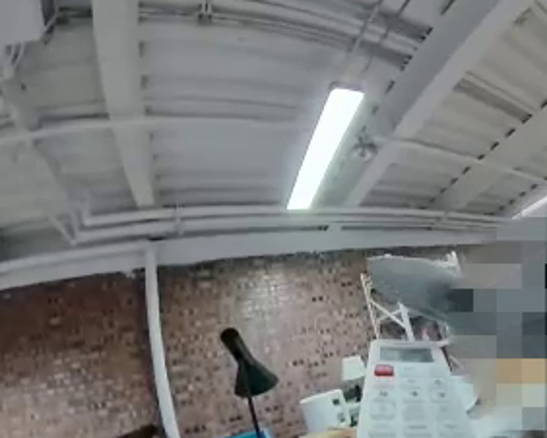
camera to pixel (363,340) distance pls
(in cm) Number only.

280.8

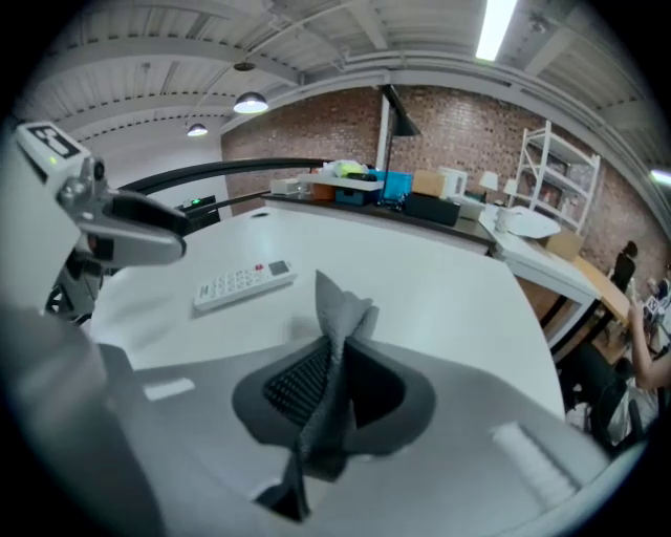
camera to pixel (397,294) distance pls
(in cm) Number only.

20.2

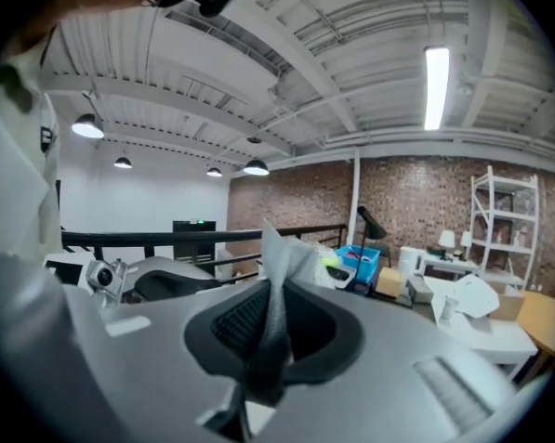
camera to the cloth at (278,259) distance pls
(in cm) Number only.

11.1

